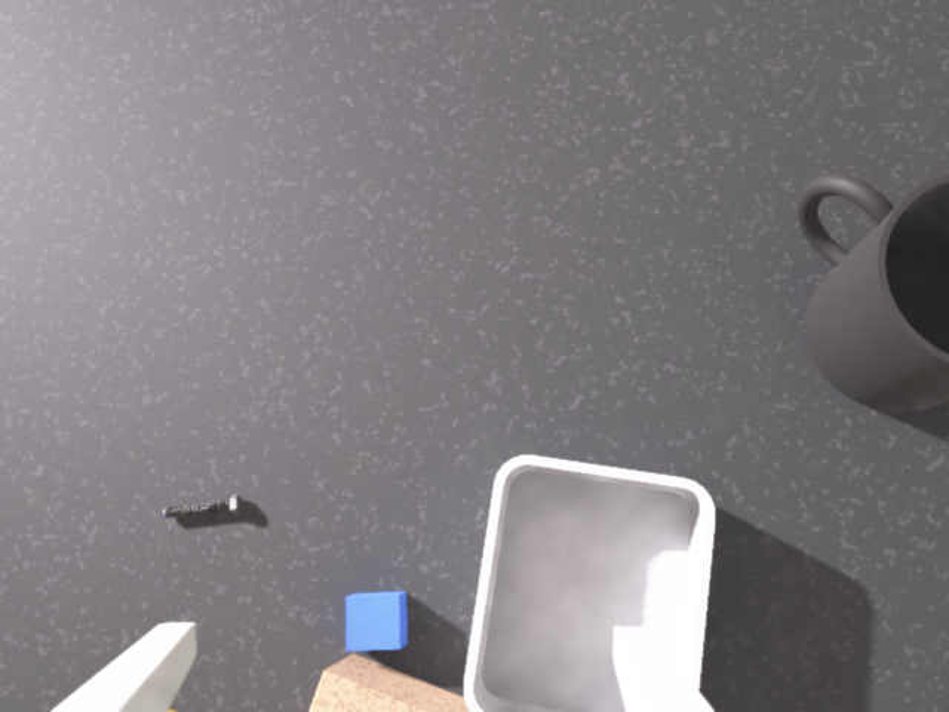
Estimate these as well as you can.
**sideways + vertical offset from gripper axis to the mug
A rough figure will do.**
Right 18 centimeters, up 2 centimeters.

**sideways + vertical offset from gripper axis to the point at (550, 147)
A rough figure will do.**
Right 5 centimeters, up 10 centimeters.

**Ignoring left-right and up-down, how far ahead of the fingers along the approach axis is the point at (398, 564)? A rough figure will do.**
Around 29 centimeters.

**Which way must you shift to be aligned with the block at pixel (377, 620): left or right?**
Left.

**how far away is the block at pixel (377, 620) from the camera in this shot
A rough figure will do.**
Around 39 centimeters.

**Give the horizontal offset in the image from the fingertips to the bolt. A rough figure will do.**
Left 14 centimeters.

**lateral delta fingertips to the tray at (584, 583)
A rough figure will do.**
Right 7 centimeters.

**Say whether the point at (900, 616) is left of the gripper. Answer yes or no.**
No.

